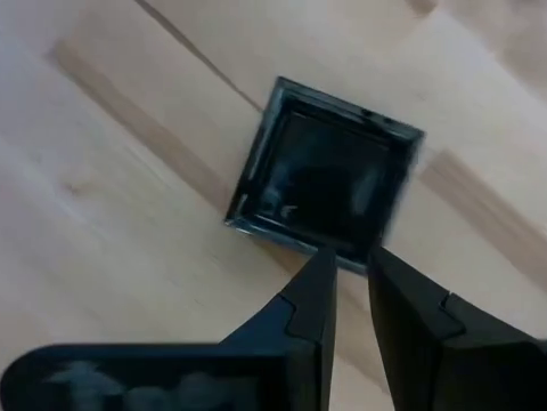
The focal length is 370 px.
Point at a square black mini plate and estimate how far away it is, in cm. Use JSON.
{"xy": [331, 158], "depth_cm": 15.1}
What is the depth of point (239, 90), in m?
0.158
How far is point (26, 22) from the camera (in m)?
0.155
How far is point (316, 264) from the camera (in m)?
0.091
